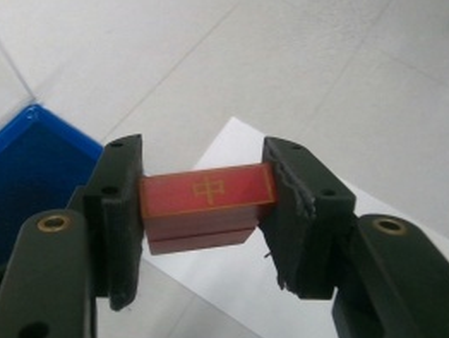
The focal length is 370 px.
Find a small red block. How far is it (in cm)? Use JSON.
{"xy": [204, 206], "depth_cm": 9.7}
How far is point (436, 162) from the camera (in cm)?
22.6
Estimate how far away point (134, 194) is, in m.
0.091
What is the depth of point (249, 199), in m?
0.098
